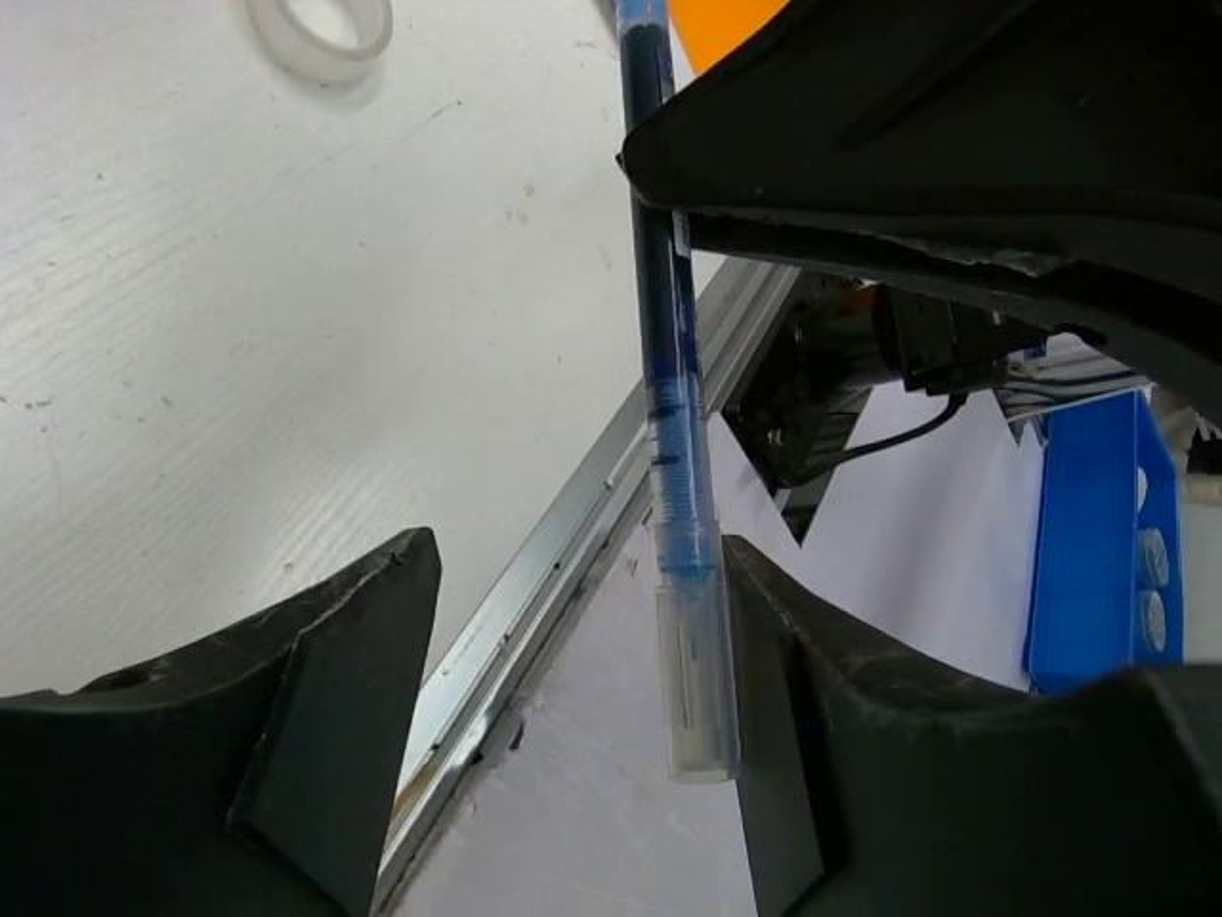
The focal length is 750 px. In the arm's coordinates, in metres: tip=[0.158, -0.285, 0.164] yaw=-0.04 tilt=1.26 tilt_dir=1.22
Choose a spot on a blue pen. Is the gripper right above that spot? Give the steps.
Blue pen: at (694, 610)
Going straight down, the gripper lands at: (282, 591)
Offset right in the image: about -0.008 m (measured in the arm's xy plane; from this camera angle, the point appears right of the landing spot)
Offset up in the image: about -0.013 m
Image right, in the arm's axes = (cos(yaw), sin(yaw)) = (cos(-0.04), sin(-0.04)) = (0.999, -0.040)
Image up, in the arm's axes = (-sin(yaw), cos(yaw)) = (0.040, 0.999)
Move = offset right * image right + offset up * image up = -0.008 * (0.999, -0.040) + (-0.013) * (0.040, 0.999) = (-0.009, -0.013) m
Goal = tip + move = (0.158, -0.285) + (-0.009, -0.013) = (0.149, -0.298) m
Length of the move = sqrt((-0.009)^2 + (-0.013)^2) = 0.016 m
Lined up (within 0.02 m)? 0.016 < 0.02, so yes
